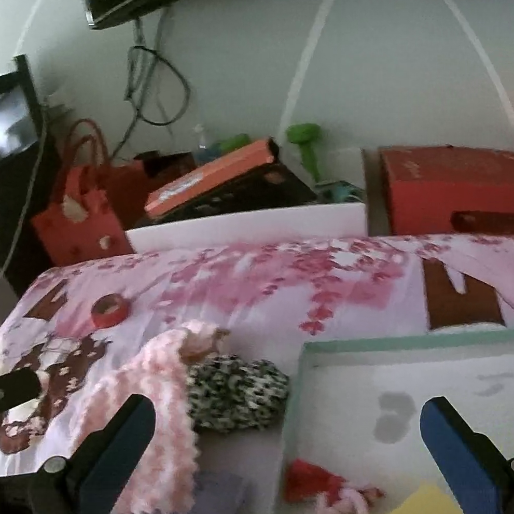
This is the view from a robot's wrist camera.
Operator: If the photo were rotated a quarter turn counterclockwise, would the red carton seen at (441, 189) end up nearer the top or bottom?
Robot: top
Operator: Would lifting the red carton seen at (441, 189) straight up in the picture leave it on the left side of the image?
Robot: no
